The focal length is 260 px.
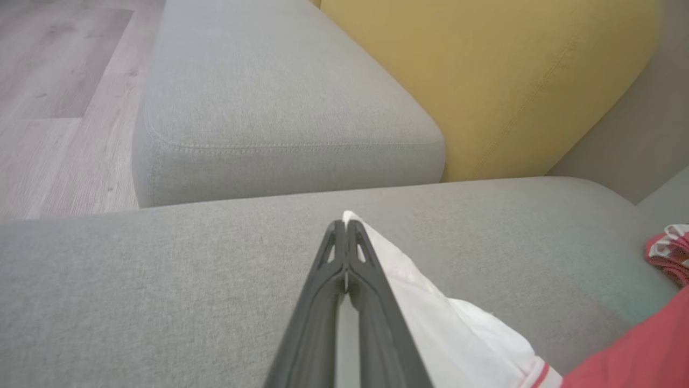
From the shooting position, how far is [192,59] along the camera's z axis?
0.461 metres

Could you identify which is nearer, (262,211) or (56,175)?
(262,211)

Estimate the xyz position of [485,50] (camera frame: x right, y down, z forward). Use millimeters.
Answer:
(275, -301, 500)

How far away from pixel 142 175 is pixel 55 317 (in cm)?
25.9

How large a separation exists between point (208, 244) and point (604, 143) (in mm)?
829

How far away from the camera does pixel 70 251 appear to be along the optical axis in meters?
0.185

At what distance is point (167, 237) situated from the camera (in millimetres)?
213

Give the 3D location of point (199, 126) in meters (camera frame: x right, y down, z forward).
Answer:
(-0.199, -0.109, 0.360)

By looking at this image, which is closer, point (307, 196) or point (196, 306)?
point (196, 306)

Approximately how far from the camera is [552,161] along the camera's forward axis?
63.0cm

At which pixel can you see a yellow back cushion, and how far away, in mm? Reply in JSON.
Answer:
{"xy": [484, 81], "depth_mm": 510}

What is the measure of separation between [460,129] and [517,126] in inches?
4.36

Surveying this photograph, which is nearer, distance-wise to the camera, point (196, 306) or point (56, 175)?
point (196, 306)

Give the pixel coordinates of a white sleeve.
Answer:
(457, 329)

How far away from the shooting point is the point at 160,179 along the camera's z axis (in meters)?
0.353

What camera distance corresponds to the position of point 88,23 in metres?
1.252

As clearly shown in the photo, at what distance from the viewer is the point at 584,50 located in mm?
399

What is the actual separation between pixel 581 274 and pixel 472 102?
0.391 meters

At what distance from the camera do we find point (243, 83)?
43.0 centimetres
